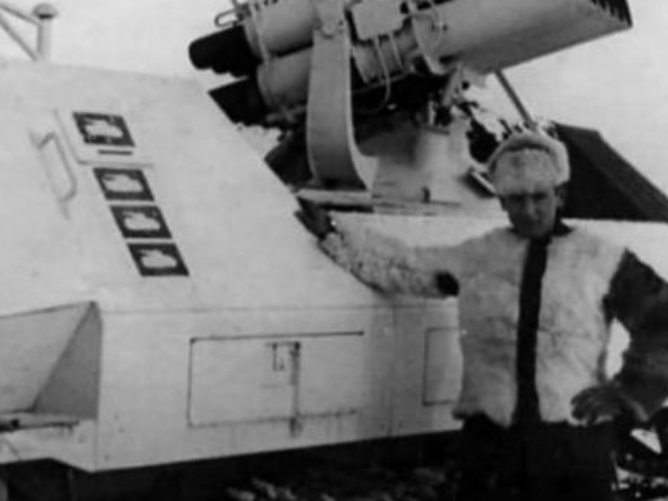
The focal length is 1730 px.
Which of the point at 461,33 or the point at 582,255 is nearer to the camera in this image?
the point at 582,255

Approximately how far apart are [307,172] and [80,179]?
226 centimetres

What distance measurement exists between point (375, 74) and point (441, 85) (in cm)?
37

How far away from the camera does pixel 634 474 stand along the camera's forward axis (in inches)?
295

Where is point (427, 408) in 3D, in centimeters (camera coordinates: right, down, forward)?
(35, 59, 649)

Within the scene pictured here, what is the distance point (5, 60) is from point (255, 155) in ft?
3.39

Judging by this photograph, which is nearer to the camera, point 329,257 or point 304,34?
point 329,257

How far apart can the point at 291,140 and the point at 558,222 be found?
2.30m

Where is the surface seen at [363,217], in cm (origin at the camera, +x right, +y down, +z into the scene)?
(11, -13, 673)

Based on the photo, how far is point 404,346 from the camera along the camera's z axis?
637 centimetres

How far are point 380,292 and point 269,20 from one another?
205 centimetres

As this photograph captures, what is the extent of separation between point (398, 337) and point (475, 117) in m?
2.23

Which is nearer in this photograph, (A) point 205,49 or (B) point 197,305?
(B) point 197,305

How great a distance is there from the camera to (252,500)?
5.69 metres

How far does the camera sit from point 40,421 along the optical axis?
5183 millimetres

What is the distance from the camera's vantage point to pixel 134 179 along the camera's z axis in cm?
595

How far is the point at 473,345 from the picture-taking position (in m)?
5.92

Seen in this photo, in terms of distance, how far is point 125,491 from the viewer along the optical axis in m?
5.72

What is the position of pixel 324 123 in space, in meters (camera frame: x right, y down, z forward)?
(-0.04, -0.54, 7.34)

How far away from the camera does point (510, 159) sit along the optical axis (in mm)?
5858

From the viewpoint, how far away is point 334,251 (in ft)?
20.8
